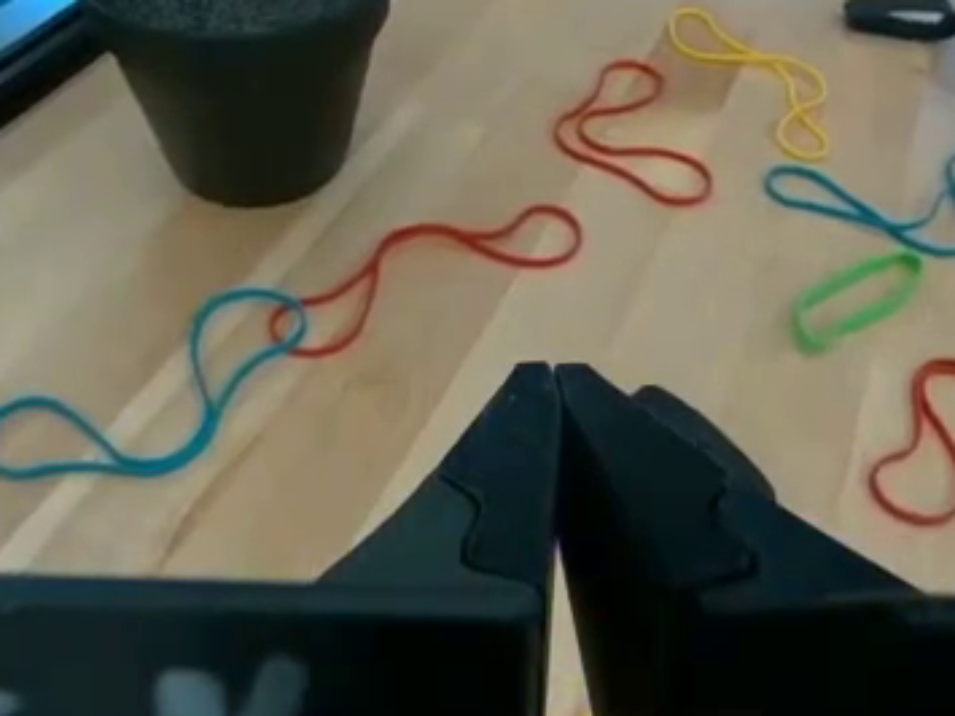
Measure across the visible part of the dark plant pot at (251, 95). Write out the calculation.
Actual size ~ 10.0 cm
Edge pixels: (88, 19), (368, 58)
Size in the image = sqrt((368 - 88)**2 + (58 - 19)**2) = 283 px
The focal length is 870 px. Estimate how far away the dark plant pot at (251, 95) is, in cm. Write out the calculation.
Depth = focal length * actual size / size in the image = 870 * 10.0 / 283 = 30.7 cm
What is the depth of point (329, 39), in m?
0.308
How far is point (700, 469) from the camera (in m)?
0.075
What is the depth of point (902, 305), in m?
0.363
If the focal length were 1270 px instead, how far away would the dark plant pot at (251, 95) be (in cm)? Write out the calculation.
Depth = focal length * actual size / size in the image = 1270 * 10.0 / 283 = 44.9 cm
